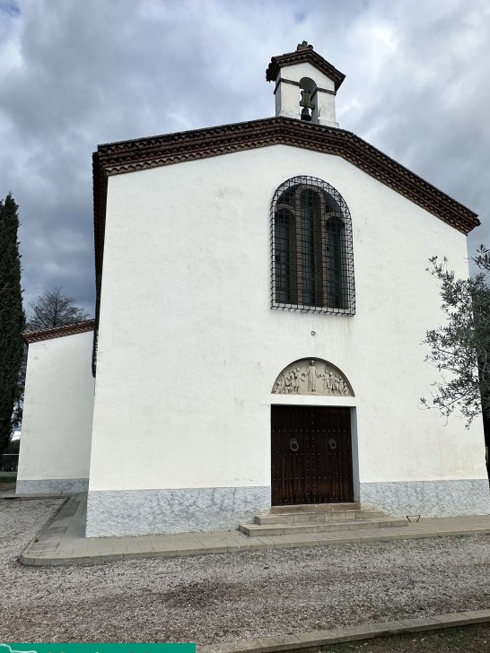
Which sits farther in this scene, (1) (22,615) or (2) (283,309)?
(2) (283,309)

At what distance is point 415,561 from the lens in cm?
728

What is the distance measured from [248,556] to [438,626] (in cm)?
360

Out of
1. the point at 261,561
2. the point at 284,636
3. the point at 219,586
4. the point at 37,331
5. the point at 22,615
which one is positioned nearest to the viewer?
the point at 284,636

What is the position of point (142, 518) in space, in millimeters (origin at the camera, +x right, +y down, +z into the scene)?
(-1836, 3445, 8740)

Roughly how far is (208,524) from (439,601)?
4698mm

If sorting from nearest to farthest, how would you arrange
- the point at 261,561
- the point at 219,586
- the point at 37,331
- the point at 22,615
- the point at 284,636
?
the point at 284,636
the point at 22,615
the point at 219,586
the point at 261,561
the point at 37,331

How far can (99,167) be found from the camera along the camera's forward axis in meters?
10.4

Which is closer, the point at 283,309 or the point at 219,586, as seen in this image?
the point at 219,586

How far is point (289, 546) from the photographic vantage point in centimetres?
820

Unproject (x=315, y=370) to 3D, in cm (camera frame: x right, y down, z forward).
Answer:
(152, 94, 1053)

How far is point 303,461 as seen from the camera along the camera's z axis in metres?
10.4

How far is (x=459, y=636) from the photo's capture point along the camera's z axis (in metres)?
4.45

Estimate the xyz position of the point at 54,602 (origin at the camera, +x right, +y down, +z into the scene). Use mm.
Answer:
(-2133, 3089, 5465)

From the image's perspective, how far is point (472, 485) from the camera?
11193mm

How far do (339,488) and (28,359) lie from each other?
11.2 metres

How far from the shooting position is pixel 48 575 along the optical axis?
6566mm

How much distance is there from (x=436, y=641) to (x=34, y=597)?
434 centimetres

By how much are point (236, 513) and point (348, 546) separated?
7.23 feet

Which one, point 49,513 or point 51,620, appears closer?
point 51,620

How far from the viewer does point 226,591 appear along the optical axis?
228 inches

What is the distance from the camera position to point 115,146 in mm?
9936

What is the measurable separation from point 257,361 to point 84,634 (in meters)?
6.22
